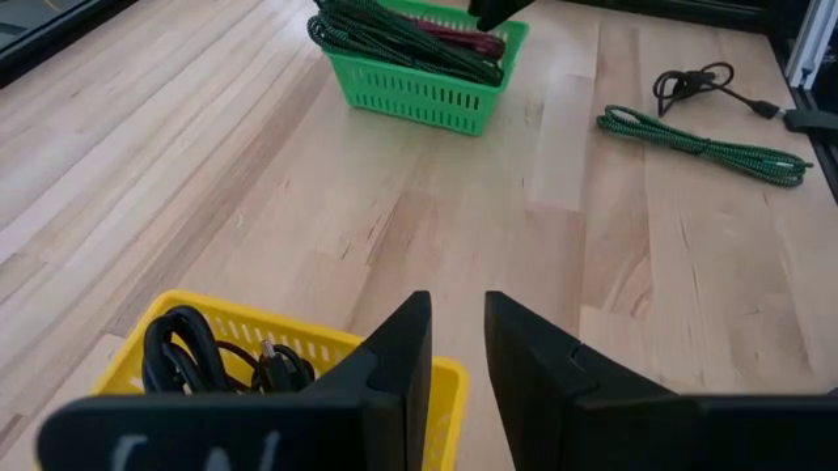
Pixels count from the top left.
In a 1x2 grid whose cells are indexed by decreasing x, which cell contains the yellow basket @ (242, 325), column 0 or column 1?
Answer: column 1
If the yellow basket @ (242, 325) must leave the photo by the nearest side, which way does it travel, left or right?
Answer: left
